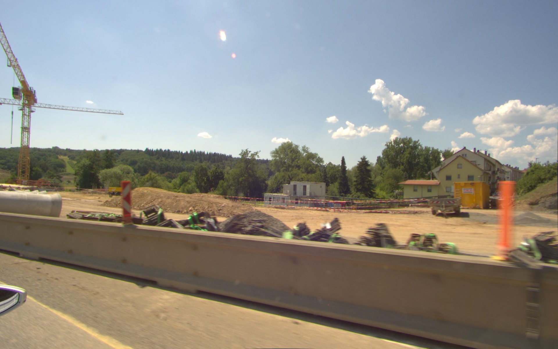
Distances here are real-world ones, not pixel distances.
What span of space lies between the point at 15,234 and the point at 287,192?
5939cm

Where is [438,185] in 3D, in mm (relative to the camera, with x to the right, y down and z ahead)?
(39096, 1285, 70282)

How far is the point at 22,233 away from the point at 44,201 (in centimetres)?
991

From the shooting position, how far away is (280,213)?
2250cm

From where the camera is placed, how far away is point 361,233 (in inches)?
529

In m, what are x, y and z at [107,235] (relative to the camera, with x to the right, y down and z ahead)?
(-2.90, 0.90, 4.81)

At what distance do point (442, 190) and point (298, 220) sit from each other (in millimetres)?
65113

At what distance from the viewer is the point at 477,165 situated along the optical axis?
79.3 meters

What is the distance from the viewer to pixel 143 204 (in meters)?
24.5

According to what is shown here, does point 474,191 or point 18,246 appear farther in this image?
point 474,191

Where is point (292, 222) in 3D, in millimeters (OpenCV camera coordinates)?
(812, 2487, 17222)

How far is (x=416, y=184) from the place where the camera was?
242ft

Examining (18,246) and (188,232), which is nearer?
(18,246)

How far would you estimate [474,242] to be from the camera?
35.9 feet

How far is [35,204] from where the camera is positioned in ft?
44.8

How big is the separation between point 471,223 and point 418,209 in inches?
414

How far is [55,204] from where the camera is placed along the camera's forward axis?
45.0 feet

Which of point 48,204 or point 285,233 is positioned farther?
point 48,204

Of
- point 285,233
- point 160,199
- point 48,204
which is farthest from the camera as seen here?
point 160,199

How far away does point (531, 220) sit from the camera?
612 inches

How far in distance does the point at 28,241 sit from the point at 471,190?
33215mm

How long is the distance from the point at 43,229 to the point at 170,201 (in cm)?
1819

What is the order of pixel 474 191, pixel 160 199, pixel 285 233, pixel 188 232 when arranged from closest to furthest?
pixel 188 232 → pixel 285 233 → pixel 160 199 → pixel 474 191
